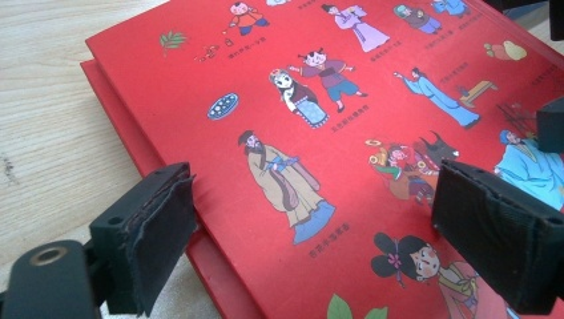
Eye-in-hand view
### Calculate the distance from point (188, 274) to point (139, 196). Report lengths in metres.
About 0.062 m.

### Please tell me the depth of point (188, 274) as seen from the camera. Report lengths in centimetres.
Roughly 11.8 cm from the viewpoint.

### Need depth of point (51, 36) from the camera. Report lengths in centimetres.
Around 17.4 cm.

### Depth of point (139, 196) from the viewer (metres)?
Its depth is about 0.069 m.

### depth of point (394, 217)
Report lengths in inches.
It's 3.7 in away.

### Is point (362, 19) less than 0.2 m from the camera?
Yep

